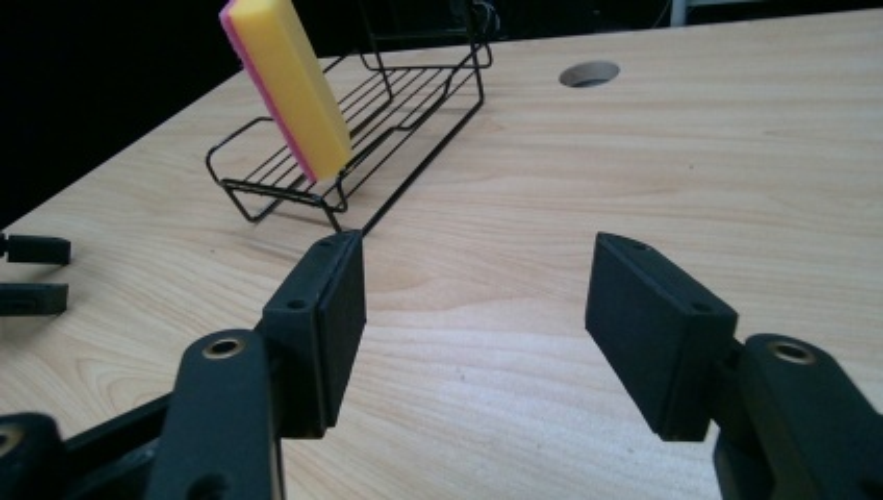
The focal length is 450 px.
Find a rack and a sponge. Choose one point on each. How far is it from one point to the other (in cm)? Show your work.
Rack: pixel (396, 98), depth ~ 46.1 cm
Sponge: pixel (259, 21), depth ~ 23.6 cm
Gap in the image plane ~ 6.1 cm
Depth gap = 46.1 - 23.6 = 22.5 cm
Straight-line distance = sqrt(gap in the image plane**2 + depth gap**2) = sqrt(6.1**2 + 22.5**2) = 23.3 cm
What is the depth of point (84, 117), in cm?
79.7
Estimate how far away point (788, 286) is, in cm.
19.7
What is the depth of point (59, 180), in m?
0.782
